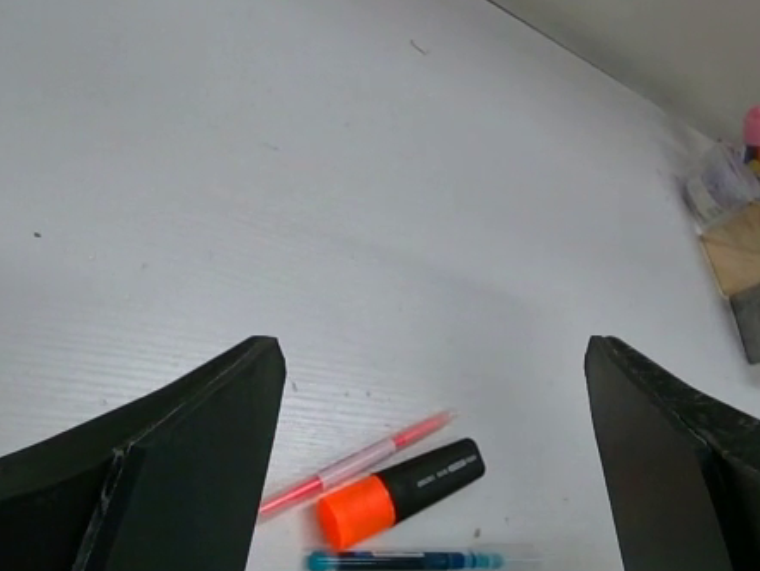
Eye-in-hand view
the orange-ended highlighter at <363, 508> from gripper fingertips: 190 millimeters.
forward gripper travel left to the thin pink pen: 66 millimeters.
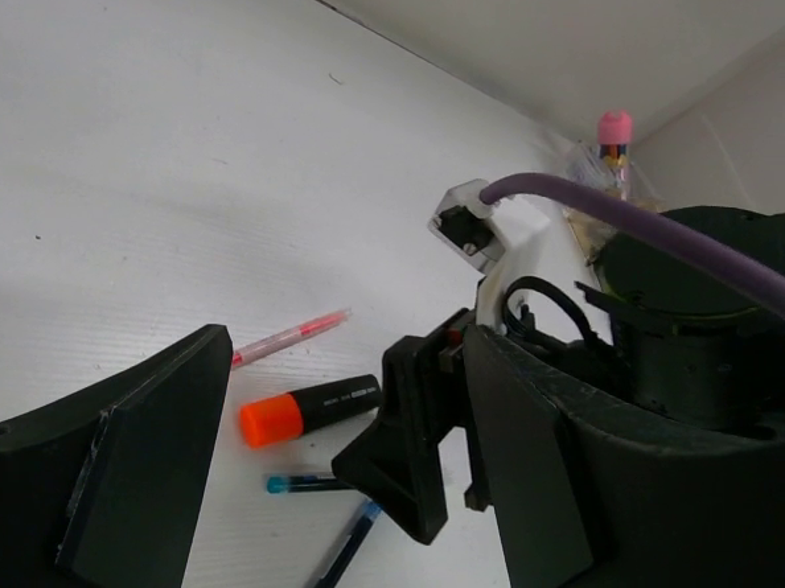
the dark-blue pen from gripper fingertips: 211 millimeters.
forward gripper travel left to the highlighter at <284, 416>: 46 millimeters.
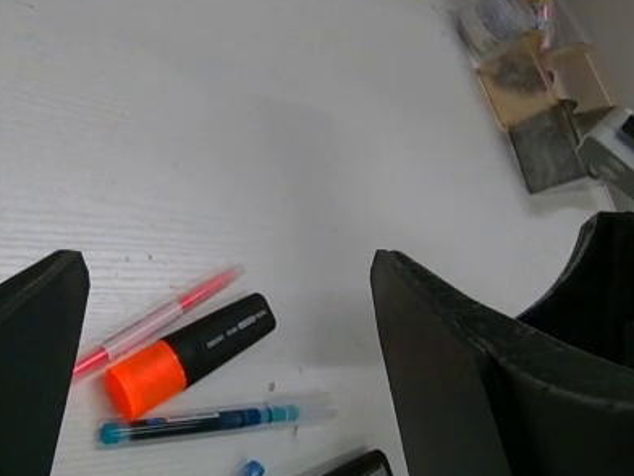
the orange-ended highlighter at <180, 358> from gripper fingertips: 162 millimeters.
forward gripper travel left to the thin pink pen: 61 millimeters.
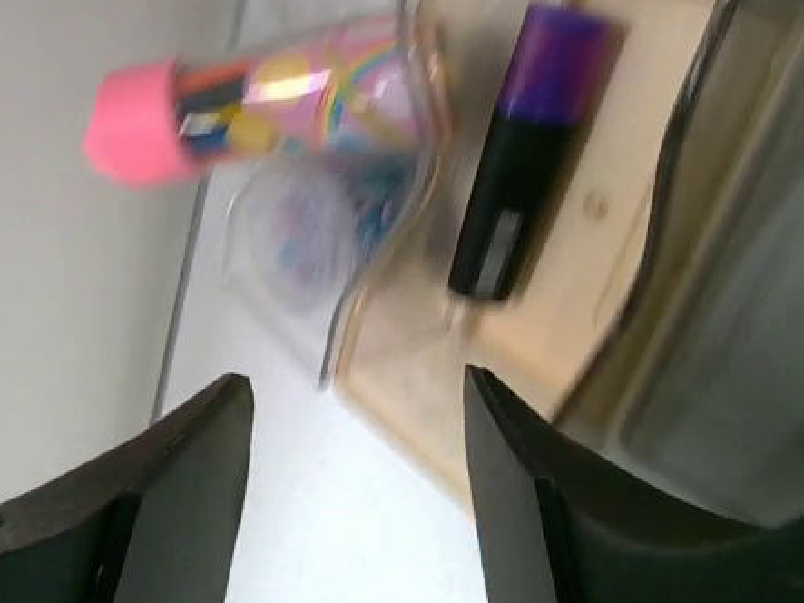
the purple-ended highlighter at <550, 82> from gripper fingertips: 122 millimeters.
